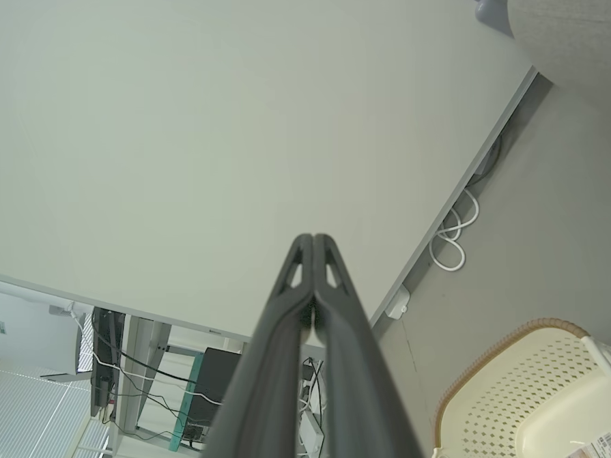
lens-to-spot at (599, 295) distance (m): 0.470
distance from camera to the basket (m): 0.456
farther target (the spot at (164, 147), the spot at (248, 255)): spot at (248, 255)
